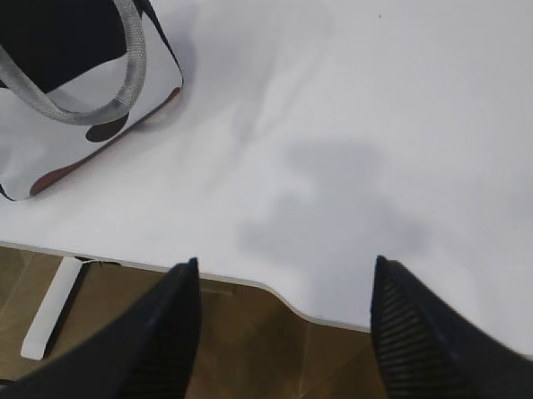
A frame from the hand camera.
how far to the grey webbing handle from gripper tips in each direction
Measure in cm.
20.1 cm to the left, 1.9 cm up and 25.0 cm forward, gripper frame.
